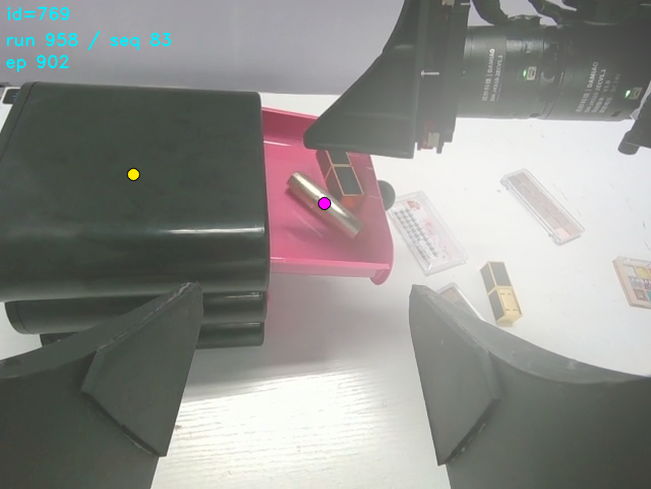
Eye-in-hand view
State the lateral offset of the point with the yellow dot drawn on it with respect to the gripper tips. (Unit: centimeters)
12.6 cm left
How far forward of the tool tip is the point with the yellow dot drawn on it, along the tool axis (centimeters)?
13.5 cm
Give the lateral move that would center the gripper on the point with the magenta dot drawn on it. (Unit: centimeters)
0.9 cm right
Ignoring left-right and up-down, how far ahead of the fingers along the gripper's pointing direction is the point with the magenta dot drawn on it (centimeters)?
17.0 cm
